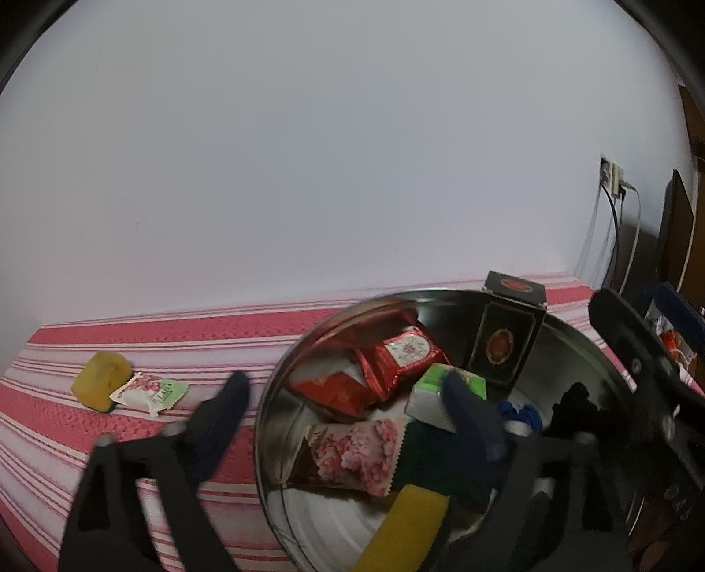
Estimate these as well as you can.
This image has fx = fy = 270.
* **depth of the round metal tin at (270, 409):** 14.3 cm
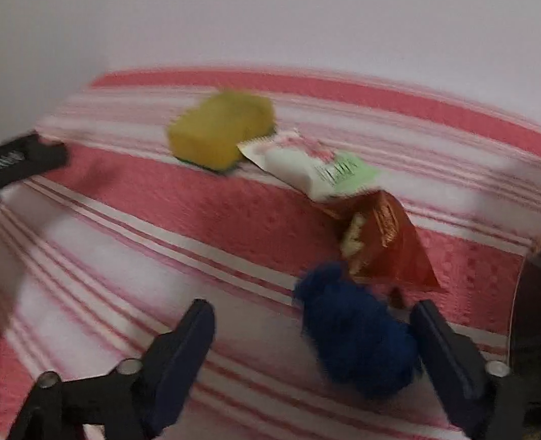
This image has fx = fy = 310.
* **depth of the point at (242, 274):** 14.9 cm
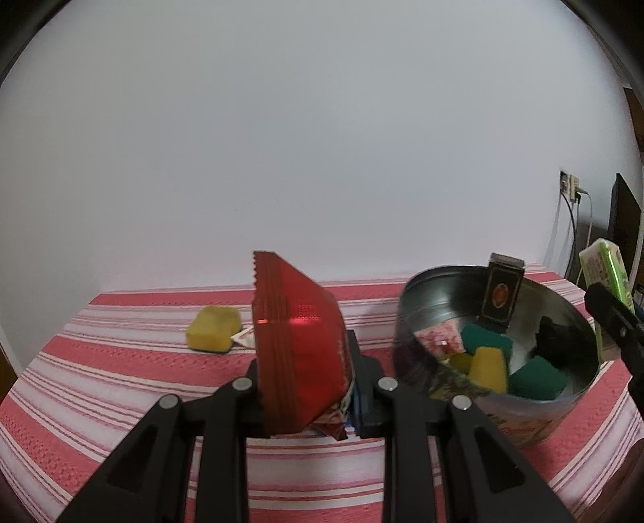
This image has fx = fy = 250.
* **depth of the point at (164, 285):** 41.4 cm
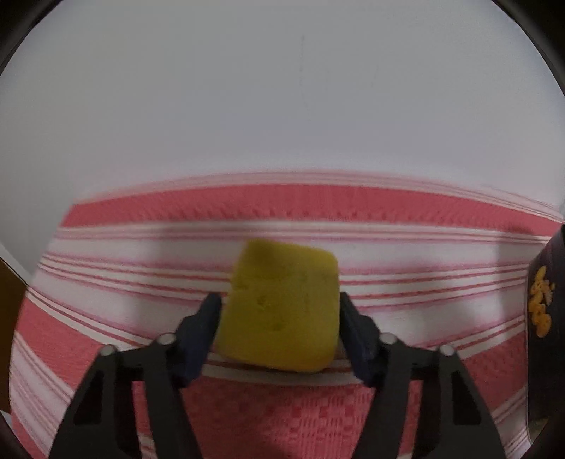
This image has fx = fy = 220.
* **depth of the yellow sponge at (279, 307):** 8.8 cm
